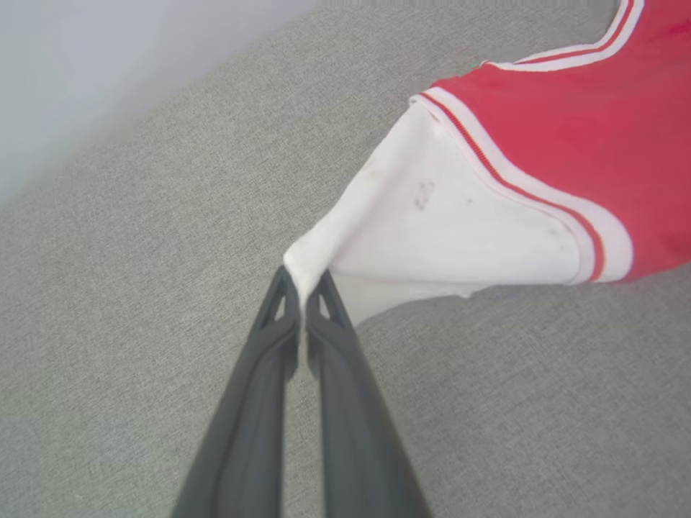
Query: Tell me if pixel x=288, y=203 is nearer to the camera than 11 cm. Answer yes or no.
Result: no
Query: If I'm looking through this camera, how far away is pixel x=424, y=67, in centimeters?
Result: 26.6 cm
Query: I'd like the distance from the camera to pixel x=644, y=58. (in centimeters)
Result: 23.2 cm
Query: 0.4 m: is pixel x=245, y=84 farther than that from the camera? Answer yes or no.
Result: no
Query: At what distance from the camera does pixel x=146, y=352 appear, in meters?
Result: 0.220 m
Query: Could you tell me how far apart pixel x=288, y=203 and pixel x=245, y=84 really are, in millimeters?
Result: 135 mm
